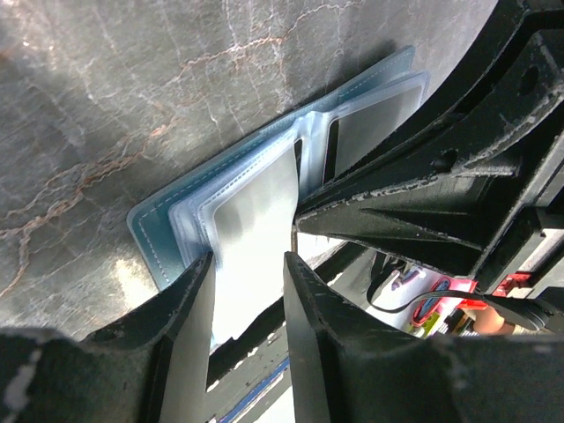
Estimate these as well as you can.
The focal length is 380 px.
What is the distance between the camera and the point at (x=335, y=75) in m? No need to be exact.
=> 0.16 metres
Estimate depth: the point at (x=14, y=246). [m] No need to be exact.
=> 0.10 metres
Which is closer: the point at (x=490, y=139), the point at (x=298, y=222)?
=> the point at (x=490, y=139)
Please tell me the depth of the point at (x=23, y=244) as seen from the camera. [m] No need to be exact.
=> 0.10 metres
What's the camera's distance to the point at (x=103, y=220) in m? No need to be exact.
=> 0.11 metres
